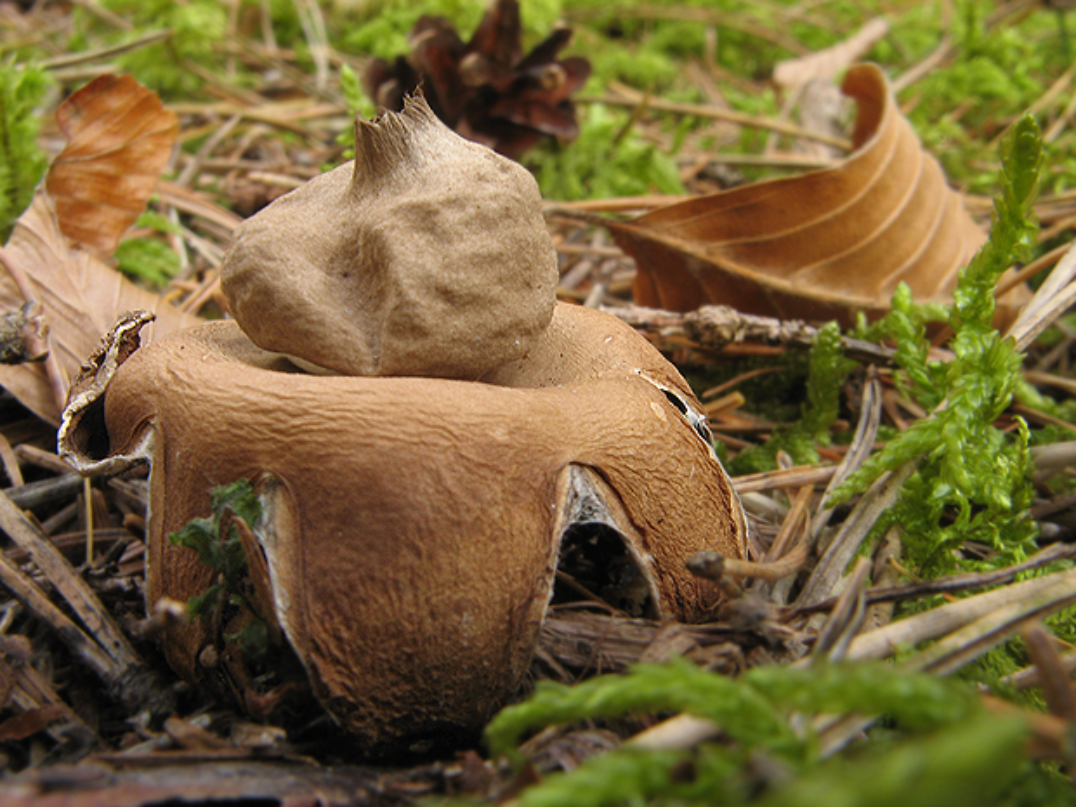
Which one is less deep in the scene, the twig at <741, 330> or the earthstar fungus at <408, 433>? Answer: earthstar fungus
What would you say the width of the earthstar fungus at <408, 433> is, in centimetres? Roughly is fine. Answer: 7
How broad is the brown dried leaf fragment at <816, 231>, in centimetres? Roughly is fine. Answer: 4
